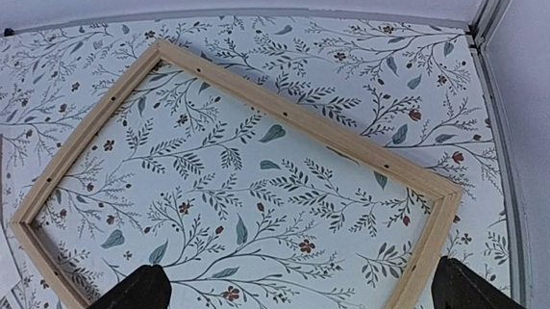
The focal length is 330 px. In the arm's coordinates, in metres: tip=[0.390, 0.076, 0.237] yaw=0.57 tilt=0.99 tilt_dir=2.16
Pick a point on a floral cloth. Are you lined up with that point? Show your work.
Floral cloth: at (283, 242)
Where the gripper would land, going straight down: (305, 293)
Offset right in the picture ≈ -0.021 m
Offset up in the picture ≈ 0.054 m
Picture right, in the arm's axes = (cos(yaw), sin(yaw)) = (cos(0.57), sin(0.57)) = (0.842, 0.540)
Picture up, in the arm's axes = (-sin(yaw), cos(yaw)) = (-0.540, 0.842)
Move = offset right * picture right + offset up * picture up = -0.021 * (0.842, 0.540) + 0.054 * (-0.540, 0.842) = (-0.047, 0.034) m
New position = tip + move = (0.390, 0.076) + (-0.047, 0.034) = (0.343, 0.110) m
Distance to move = sqrt((-0.047)^2 + 0.034^2) = 0.058 m
Lined up (within 0.02 m)? 0.058 >= 0.02, so no
